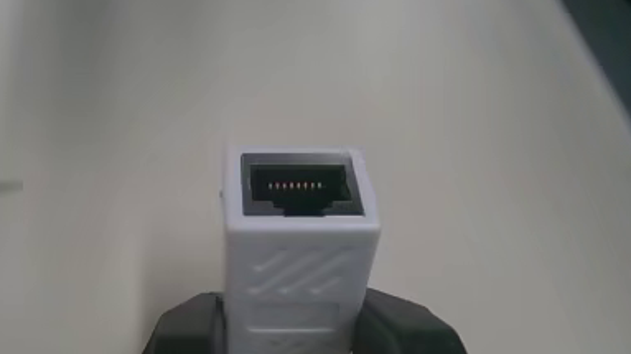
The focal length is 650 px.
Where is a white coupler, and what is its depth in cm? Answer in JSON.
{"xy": [292, 259], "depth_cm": 8.5}
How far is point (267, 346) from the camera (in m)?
0.096
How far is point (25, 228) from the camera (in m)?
0.129
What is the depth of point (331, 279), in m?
0.088
